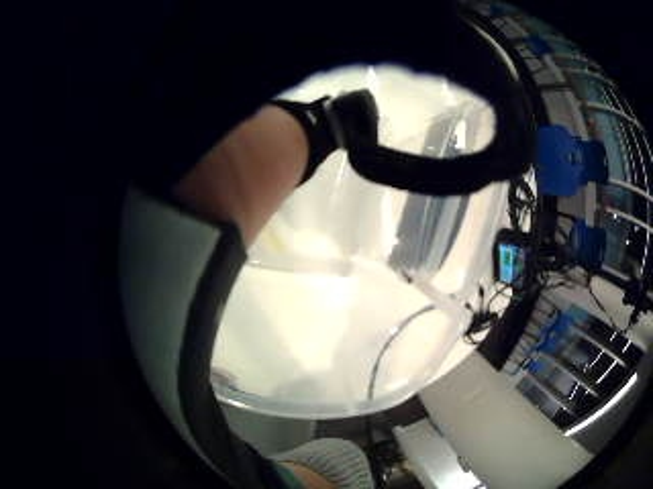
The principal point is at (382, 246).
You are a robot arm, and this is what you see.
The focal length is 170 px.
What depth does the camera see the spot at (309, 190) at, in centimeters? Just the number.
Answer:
19.2
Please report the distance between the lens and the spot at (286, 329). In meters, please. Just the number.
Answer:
0.222
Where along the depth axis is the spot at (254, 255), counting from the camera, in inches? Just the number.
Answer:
7.3
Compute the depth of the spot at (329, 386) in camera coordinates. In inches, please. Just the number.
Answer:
10.9
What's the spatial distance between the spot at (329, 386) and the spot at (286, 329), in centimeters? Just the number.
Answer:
19.2
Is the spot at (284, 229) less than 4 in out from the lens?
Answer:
Nope
